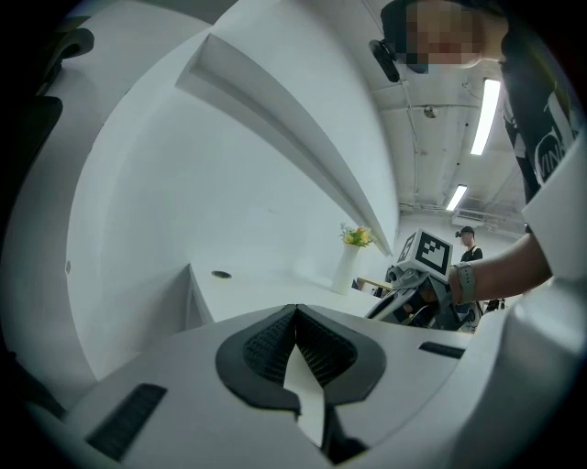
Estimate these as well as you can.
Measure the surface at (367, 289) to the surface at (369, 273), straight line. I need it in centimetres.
34.7 centimetres
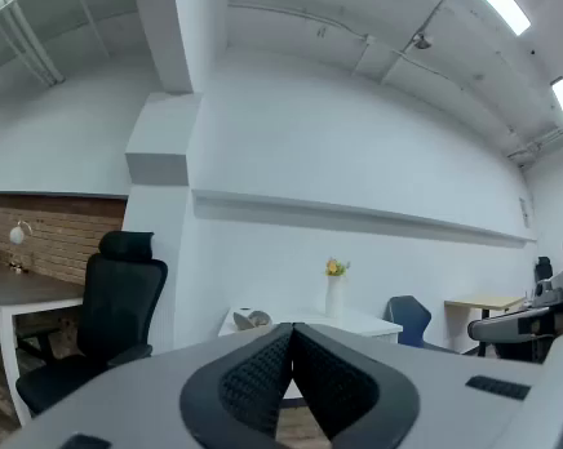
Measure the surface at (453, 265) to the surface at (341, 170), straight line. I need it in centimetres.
160.6 centimetres
